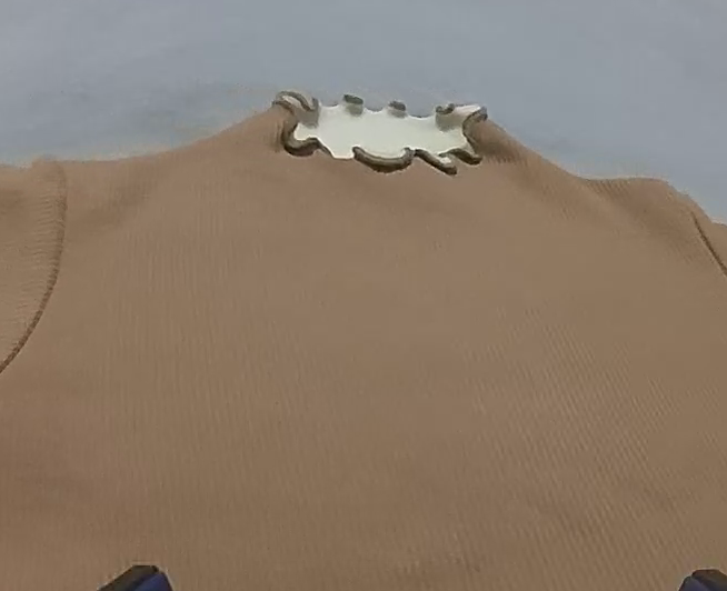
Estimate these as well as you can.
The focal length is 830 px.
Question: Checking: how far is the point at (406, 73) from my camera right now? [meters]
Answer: The camera is separated from the point at (406, 73) by 0.434 m.

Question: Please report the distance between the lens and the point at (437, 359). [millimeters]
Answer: The point at (437, 359) has a depth from the camera of 248 mm.

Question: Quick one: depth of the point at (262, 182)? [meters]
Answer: The point at (262, 182) is at a depth of 0.311 m.

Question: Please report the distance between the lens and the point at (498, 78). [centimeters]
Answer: In camera coordinates, the point at (498, 78) has a depth of 45.2 cm.

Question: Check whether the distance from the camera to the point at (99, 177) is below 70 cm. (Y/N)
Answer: Y

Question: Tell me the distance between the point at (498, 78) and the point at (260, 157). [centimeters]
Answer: The real-world distance between the point at (498, 78) and the point at (260, 157) is approximately 18.6 cm.

